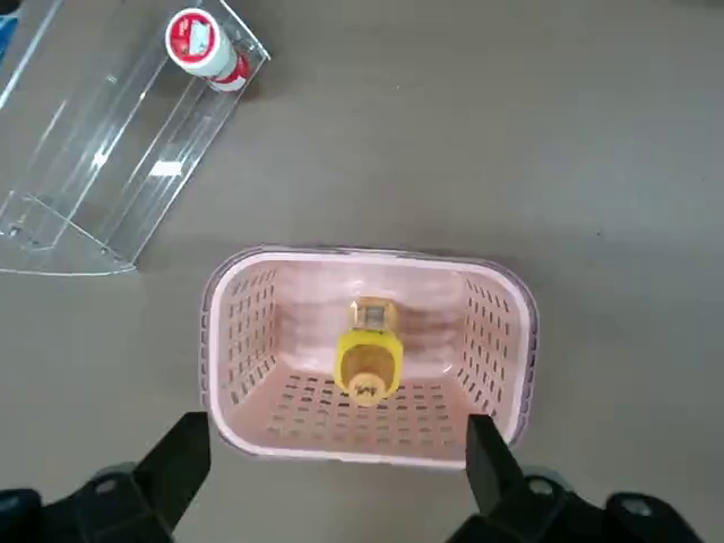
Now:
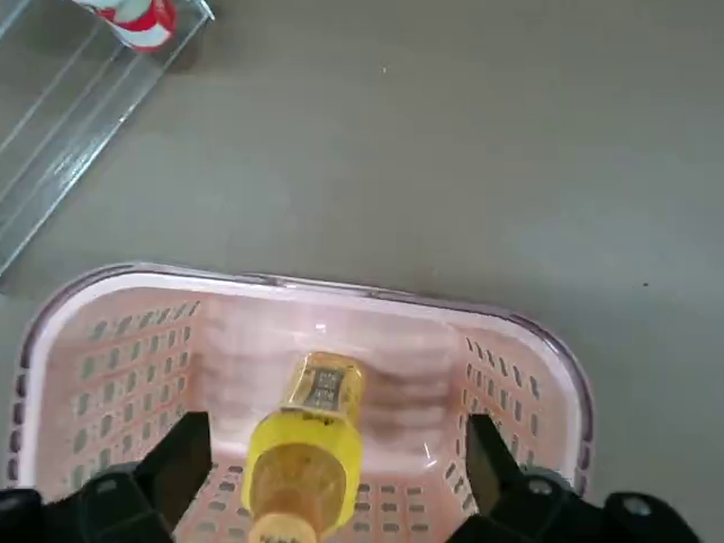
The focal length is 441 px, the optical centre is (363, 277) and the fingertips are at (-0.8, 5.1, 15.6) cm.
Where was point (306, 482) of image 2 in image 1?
[375, 362]
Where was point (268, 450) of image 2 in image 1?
[350, 348]
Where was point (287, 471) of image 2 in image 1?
[363, 357]
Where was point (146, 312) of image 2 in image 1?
[254, 277]
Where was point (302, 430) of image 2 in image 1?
[367, 337]
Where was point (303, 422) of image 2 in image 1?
[367, 333]
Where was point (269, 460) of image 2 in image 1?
[351, 353]
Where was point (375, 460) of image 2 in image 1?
[407, 368]
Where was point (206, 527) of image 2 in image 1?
[303, 409]
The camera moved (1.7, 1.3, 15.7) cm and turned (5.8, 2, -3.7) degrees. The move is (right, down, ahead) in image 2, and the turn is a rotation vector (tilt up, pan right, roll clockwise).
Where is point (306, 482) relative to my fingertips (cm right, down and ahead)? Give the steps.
Match in image 1: (375, 362)
Lens distortion: small
With the camera's turn undone = (375, 362) rotated by (-5.8, -2, 3.7) degrees = (353, 409)
Shift in y = 409 − 482 = -73 px
Pixels from centre = 409 − 277 = 132 px
Depth = (focal length × move down − pixels from centre × move ahead) ÷ shift = (441 × 1.3 − 132 × 15.7) ÷ (-73) = (573.3 − 2072.4) ÷ (-73) = -1499.1 ÷ (-73) = 20.5 cm
Right of the camera = (x − centre x) × depth ÷ focal length = (306 − 363) × 20.5 ÷ 441 = -2.6 cm
Down from the camera = (y − centre y) × depth ÷ focal length = (482 − 277) × 20.5 ÷ 441 = 9.5 cm
From the fingertips = (right, down, depth) − fingertips = (-2.6, 9.5, 20.5) − (-0.8, 5.1, 15.6) = (-1.8, 4.4, 4.9) cm
Between the fingers? no
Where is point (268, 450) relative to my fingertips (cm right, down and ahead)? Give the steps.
Match in image 1: (350, 348)
Lens distortion: small
With the camera's turn undone = (350, 348) rotated by (-5.8, -2, 3.7) degrees = (328, 393)
Shift in x = 328 − 268 = 60 px
Pixels from centre = 328 − 363 = -35 px
Depth = (focal length × move right − pixels from centre × move ahead) ÷ shift = (441 × 1.7 − (-35) × 15.7) ÷ 60 = (749.7 − (-549.5)) ÷ 60 = 1299.2 ÷ 60 = 21.7 cm
Right of the camera = (x − centre x) × depth ÷ focal length = (268 − 363) × 21.7 ÷ 441 = -4.7 cm
Down from the camera = (y − centre y) × depth ÷ focal length = (450 − 277) × 21.7 ÷ 441 = 8.5 cm
From the fingertips = (right, down, depth) − fingertips = (-4.7, 8.5, 21.7) − (-0.8, 5.1, 15.6) = (-3.9, 3.4, 6.1) cm
Between the fingers? no
